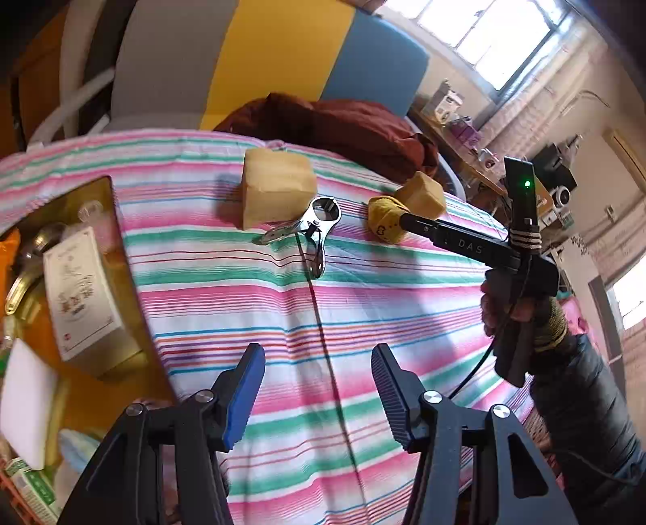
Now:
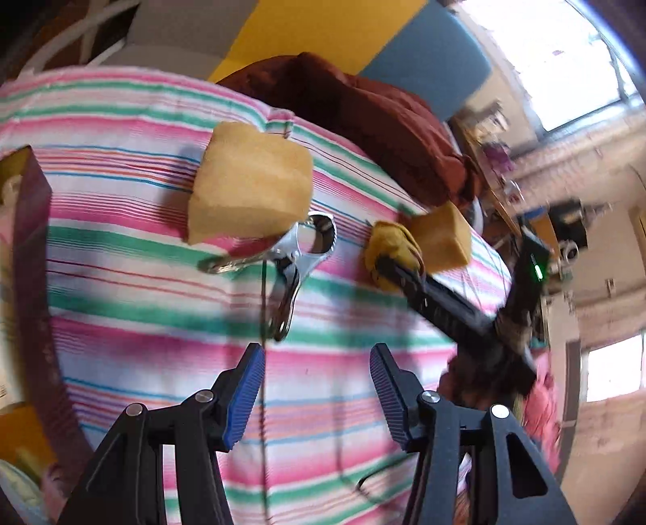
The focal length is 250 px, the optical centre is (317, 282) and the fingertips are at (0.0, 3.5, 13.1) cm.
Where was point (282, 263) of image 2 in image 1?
[308, 232]
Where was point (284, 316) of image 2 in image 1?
[319, 263]
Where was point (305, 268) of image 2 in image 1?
[325, 232]
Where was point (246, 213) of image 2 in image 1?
[282, 196]
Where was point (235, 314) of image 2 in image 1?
[285, 269]
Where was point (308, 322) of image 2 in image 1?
[337, 267]
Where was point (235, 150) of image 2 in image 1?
[262, 162]
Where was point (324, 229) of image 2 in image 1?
[330, 209]
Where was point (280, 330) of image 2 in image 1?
[319, 272]
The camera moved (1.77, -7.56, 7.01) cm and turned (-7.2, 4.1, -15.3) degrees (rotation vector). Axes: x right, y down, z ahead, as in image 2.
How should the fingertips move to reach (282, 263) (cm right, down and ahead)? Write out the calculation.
In image 1: (308, 232)
Lens distortion: small
With the camera's turn undone = (308, 232) rotated by (7.2, -4.1, 15.3) degrees = (308, 195)
Parallax in y = 195 - 263 = -68 px
Pixels from centre = 195 - 282 = -87 px
Depth = (focal length * move down - pixels from centre * move ahead) / parallax = (250 * (-7.56) - (-87) * 7.01) / (-68) = (-1890 - (-609.87)) / (-68) = -1280.13 / (-68) = 18.8 cm
Right of the camera = (x - centre x) * depth / focal length = (282 - 317) * 18.8 / 250 = -2.6 cm
Down from the camera = (y - centre y) * depth / focal length = (263 - 282) * 18.8 / 250 = -1.4 cm
Offset = (right, down, depth) - fingertips = (-2.6, -1.4, 18.8) - (0.0, 3.5, 13.1) = (-2.6, -4.9, 5.7) cm
If I closed now, would that point be between the fingertips? no
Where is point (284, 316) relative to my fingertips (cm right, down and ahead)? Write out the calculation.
In image 1: (319, 263)
Lens distortion: small
With the camera's turn undone = (319, 263) rotated by (7.2, -4.1, 15.3) degrees = (310, 230)
Parallax in y = 230 - 316 = -86 px
Pixels from centre = 230 - 282 = -52 px
Depth = (focal length * move down - pixels from centre * move ahead) / parallax = (250 * (-7.56) - (-52) * 7.01) / (-86) = (-1890 - (-364.52)) / (-86) = -1525.48 / (-86) = 17.7 cm
Right of the camera = (x - centre x) * depth / focal length = (284 - 317) * 17.7 / 250 = -2.3 cm
Down from the camera = (y - centre y) * depth / focal length = (316 - 282) * 17.7 / 250 = 2.4 cm
Offset = (right, down, depth) - fingertips = (-2.3, 2.4, 17.7) - (0.0, 3.5, 13.1) = (-2.3, -1.1, 4.6) cm
If I closed now, would that point be between the fingertips? no
